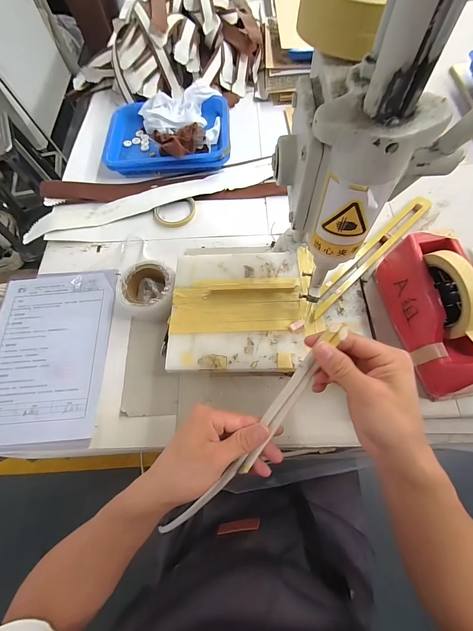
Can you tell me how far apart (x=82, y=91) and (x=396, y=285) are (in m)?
0.95

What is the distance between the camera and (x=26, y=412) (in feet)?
1.42

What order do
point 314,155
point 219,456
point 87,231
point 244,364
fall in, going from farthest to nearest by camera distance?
point 87,231 > point 244,364 > point 219,456 > point 314,155

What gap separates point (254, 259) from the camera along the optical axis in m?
0.47

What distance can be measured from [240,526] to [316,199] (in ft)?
1.57

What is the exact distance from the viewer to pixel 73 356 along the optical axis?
475 mm

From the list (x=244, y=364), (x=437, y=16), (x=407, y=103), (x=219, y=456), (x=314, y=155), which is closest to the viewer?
(x=437, y=16)

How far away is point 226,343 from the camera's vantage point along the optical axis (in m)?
0.41

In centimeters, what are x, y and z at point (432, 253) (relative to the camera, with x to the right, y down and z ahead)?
(23.4, -7.5, 33.2)

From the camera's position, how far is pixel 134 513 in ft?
0.83

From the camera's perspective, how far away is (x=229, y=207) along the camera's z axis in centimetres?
58.9

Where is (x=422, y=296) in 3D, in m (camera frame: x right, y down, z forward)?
(0.229, -0.023, 0.341)

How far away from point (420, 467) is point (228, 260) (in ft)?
1.20

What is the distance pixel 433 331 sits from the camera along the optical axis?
33.4cm

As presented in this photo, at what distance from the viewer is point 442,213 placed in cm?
48.2

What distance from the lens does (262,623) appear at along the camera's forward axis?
10.63 inches

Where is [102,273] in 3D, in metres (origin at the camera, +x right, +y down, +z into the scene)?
(-0.260, -0.081, 0.537)

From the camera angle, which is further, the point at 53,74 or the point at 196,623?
the point at 53,74

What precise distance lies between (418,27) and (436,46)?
0.01 metres

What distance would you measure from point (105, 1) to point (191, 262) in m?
2.38

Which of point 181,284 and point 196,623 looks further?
point 181,284

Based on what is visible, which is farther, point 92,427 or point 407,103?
point 92,427

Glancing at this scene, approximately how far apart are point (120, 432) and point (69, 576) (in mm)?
166
